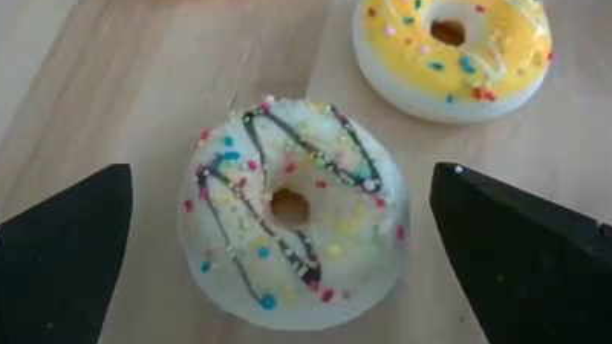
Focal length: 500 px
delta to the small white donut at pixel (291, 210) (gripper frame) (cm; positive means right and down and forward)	(-0.1, 0.1, -0.6)
